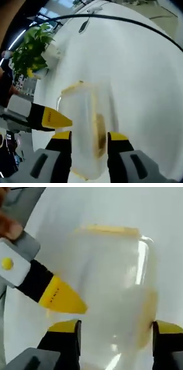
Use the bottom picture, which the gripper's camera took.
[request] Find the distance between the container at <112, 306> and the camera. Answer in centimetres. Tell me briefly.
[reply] It's roughly 19.7 centimetres from the lens.
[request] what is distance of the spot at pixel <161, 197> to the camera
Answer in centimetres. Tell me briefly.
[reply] The depth is 18.9 centimetres.
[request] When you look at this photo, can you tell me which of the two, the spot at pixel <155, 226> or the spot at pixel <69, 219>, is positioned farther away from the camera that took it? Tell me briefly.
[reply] Probably the spot at pixel <69, 219>.
